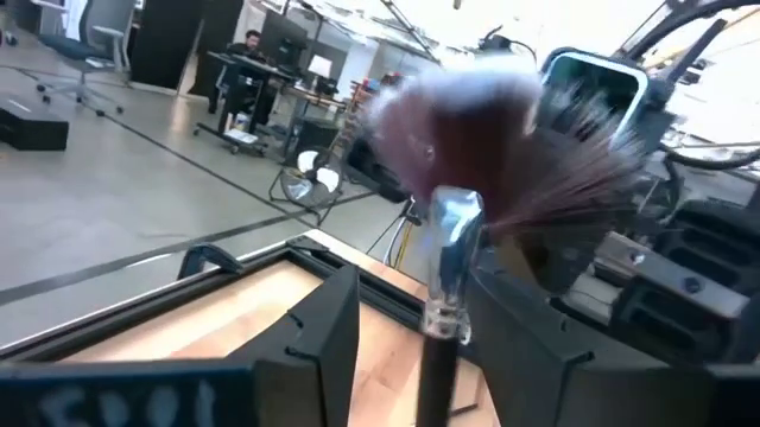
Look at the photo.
Input: What's the distance from the claw tips to the silvery ferrule at x=451, y=237 (metres)? Roughly is fine.
Output: 0.02 meters
